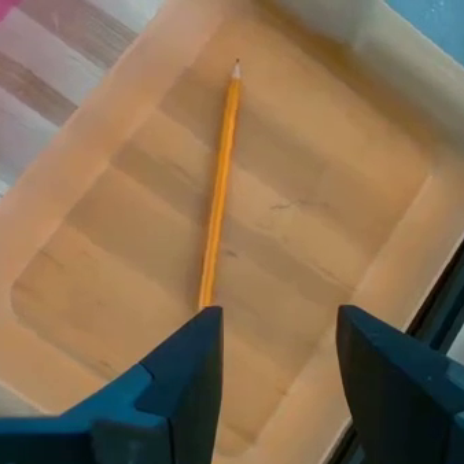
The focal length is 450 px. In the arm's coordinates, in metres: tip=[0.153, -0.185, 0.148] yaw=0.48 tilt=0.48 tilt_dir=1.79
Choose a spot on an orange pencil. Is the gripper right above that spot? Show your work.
Orange pencil: pixel (217, 192)
Where the gripper would land: (225, 307)
Offset right in the picture ≈ -0.005 m
Offset up in the picture ≈ 0.068 m
Picture right, in the arm's axes = (cos(yaw), sin(yaw)) = (cos(0.48), sin(0.48)) = (0.887, 0.462)
Picture up, in the arm's axes = (-sin(yaw), cos(yaw)) = (-0.462, 0.887)
Move = offset right * picture right + offset up * picture up = -0.005 * (0.887, 0.462) + 0.068 * (-0.462, 0.887) = (-0.036, 0.058) m
Goal = tip + move = (0.153, -0.185) + (-0.036, 0.058) = (0.117, -0.127) m
Length of the move = sqrt((-0.036)^2 + 0.058^2) = 0.068 m
Lined up (within 0.02 m)? 0.068 >= 0.02, so no
